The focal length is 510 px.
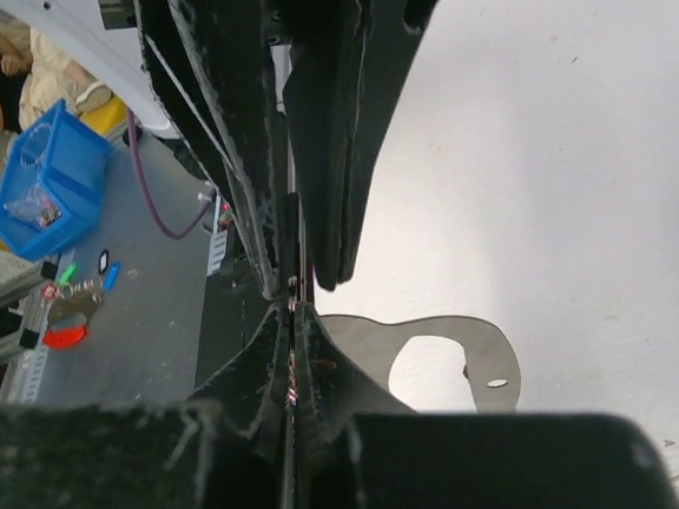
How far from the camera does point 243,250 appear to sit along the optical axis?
57.3cm

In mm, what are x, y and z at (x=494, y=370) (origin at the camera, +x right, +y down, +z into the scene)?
(109, 82, 369)

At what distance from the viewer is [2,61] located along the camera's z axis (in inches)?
96.92

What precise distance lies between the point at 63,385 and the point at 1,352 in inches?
7.80

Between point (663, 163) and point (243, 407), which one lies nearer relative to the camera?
point (243, 407)

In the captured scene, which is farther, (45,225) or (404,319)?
(45,225)

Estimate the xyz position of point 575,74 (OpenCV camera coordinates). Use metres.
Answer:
(0.196, -0.150, 0.438)

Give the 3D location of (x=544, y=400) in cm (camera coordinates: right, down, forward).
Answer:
(13.3, 9.5, 34.4)

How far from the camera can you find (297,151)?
153 millimetres

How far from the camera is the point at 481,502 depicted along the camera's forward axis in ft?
0.10

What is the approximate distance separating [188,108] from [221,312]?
427 mm

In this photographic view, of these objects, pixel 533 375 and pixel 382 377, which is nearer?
pixel 533 375

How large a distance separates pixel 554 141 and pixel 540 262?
0.11 meters

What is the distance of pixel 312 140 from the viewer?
0.467 feet

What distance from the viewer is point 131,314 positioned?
651 millimetres

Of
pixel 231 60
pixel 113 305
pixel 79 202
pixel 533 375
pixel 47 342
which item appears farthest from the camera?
pixel 79 202

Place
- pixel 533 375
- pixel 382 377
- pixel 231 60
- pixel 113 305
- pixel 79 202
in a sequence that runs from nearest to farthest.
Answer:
pixel 231 60, pixel 533 375, pixel 382 377, pixel 113 305, pixel 79 202

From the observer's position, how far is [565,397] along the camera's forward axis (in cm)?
33.8

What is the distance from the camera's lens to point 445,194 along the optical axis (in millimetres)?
459

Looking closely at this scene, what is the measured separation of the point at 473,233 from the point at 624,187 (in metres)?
0.11

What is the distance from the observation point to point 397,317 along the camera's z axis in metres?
0.43

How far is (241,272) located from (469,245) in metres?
0.26

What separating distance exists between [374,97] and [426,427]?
10.2 cm
